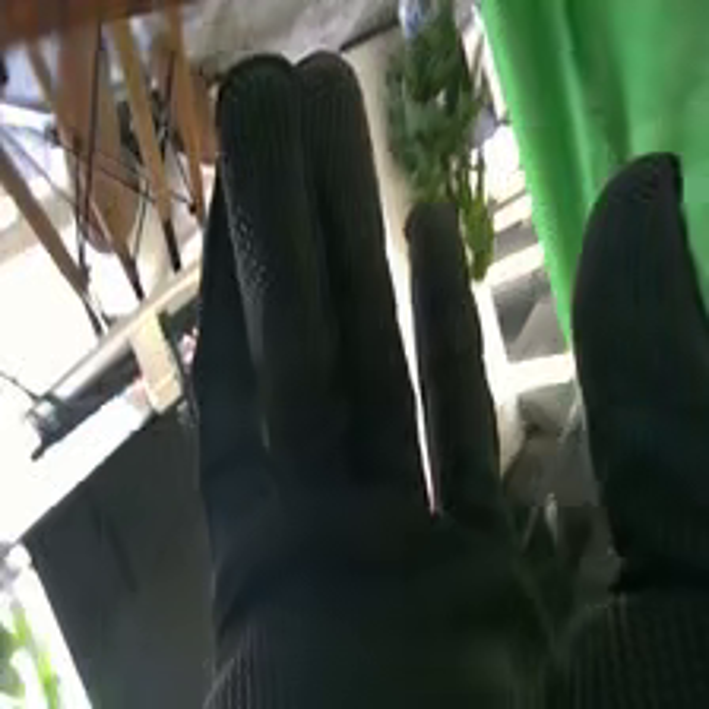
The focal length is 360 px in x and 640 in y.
How much distance separates the camera from pixel (663,64), in centimetres? Tell me briefly.

Close to 97.0 centimeters.

How far does the camera sit from pixel (571,128), in centimetres? Tell me briefly.

Maybe 116.2 centimeters.

How much distance separates the camera from pixel (159,181), in centimetres? Tell me briefly.

68.2 centimeters or so.

What depth would a depth sensor at the camera report for pixel (159,381), in centimetres? Answer in a sentence.

It's roughly 64.5 centimeters from the lens.

